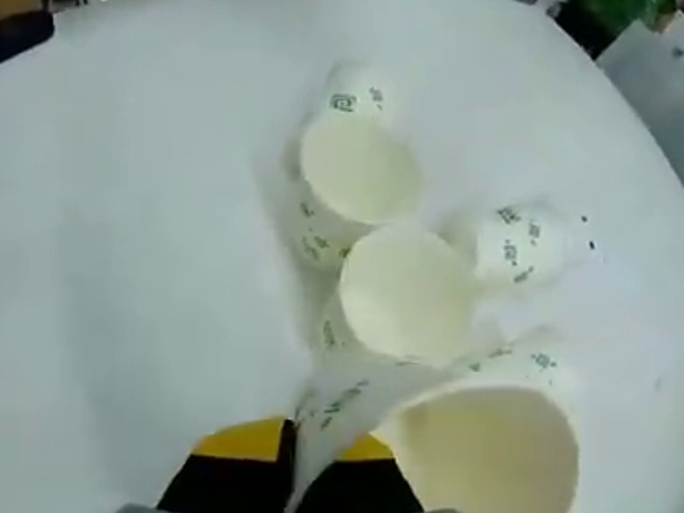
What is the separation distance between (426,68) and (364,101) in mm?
220

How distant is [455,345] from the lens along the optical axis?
0.176m

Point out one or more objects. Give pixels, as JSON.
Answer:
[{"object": "tilted cup", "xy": [481, 457]}]

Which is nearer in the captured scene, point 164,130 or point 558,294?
point 164,130

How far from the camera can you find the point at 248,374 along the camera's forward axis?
0.220m

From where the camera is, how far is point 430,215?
12.48 inches

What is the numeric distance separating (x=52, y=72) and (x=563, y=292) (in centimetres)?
54.4

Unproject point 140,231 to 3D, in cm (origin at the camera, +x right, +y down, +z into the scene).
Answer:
(-13.5, -1.5, 23.3)

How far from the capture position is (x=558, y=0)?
4.250 feet

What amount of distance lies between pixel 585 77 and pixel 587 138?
277mm

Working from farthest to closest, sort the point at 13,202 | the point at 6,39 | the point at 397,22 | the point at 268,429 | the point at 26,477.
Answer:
the point at 397,22
the point at 6,39
the point at 13,202
the point at 26,477
the point at 268,429

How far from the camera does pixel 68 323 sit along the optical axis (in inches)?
7.58

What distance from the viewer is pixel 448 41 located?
47.9 cm

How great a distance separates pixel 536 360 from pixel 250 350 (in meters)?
0.180

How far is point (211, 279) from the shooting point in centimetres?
23.7

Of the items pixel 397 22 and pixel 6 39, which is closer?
pixel 6 39

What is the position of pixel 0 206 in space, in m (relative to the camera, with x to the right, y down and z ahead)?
(-0.250, -0.033, 0.201)

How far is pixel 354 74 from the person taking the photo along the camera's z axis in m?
0.267
